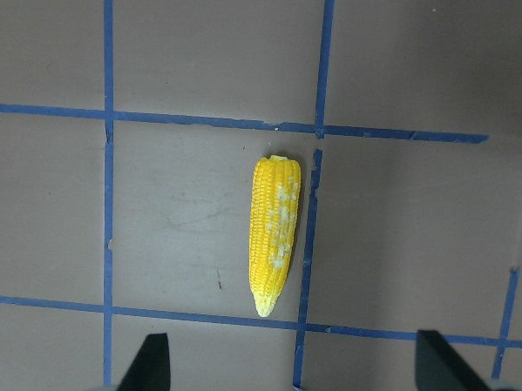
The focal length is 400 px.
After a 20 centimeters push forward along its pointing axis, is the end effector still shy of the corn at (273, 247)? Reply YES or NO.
YES
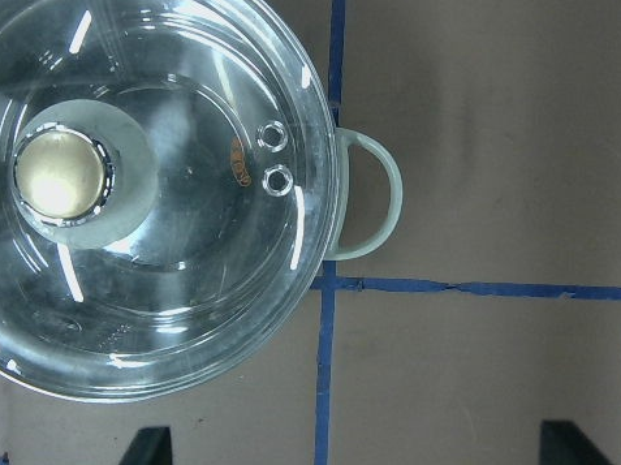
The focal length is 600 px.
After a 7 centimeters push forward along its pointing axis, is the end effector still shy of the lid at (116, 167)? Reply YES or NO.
YES
